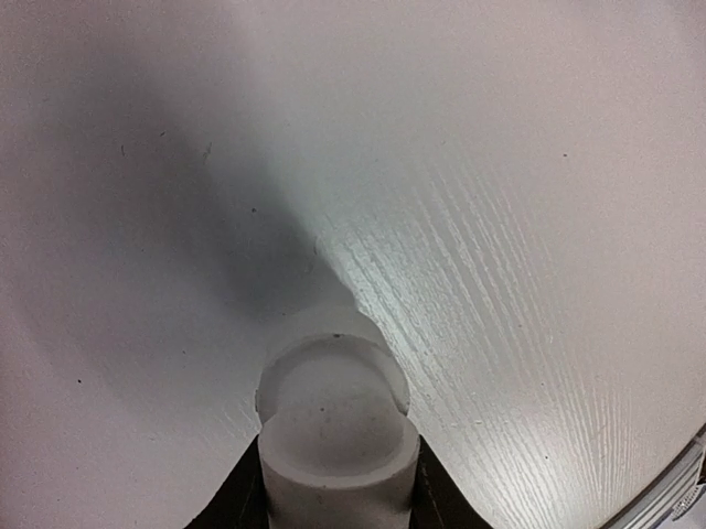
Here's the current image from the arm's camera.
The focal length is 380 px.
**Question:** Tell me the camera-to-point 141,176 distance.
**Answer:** Roughly 107 mm.

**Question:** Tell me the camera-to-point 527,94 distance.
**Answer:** Roughly 123 mm.

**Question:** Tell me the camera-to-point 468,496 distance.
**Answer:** Roughly 162 mm.

